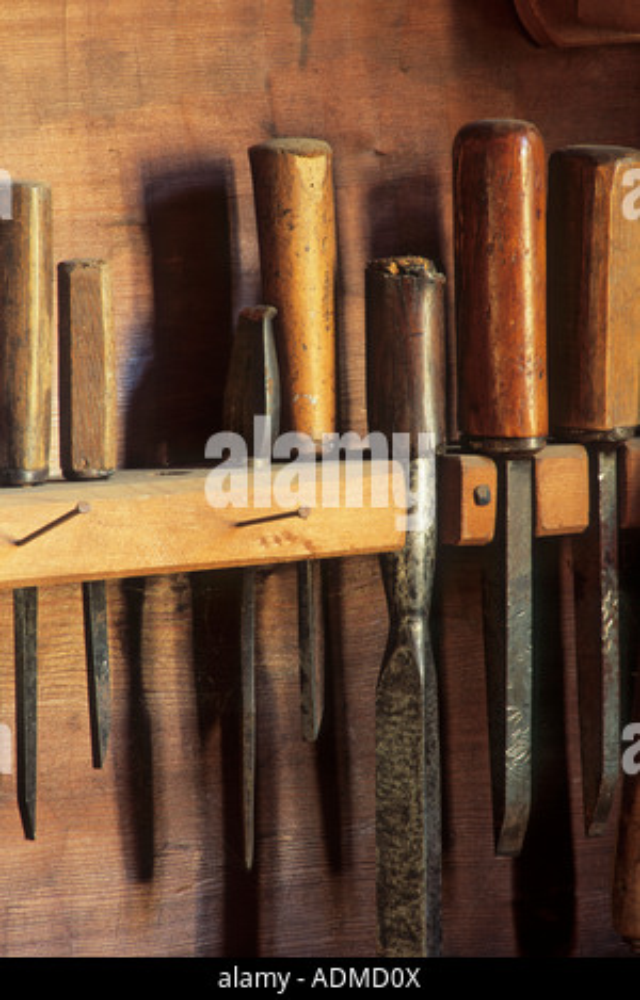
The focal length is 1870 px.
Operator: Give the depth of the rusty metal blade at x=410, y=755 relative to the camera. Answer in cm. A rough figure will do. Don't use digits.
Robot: Seventy-six centimetres
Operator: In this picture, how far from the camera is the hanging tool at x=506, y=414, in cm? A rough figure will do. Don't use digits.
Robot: Seventy-seven centimetres
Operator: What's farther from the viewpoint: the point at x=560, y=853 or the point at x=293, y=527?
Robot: The point at x=560, y=853
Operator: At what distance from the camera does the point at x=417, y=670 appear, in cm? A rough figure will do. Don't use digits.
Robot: Seventy-seven centimetres
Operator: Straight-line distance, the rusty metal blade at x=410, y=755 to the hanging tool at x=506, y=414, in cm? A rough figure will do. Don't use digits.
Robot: Fourteen centimetres
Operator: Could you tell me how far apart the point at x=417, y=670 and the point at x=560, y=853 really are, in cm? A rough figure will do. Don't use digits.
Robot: Seventeen centimetres
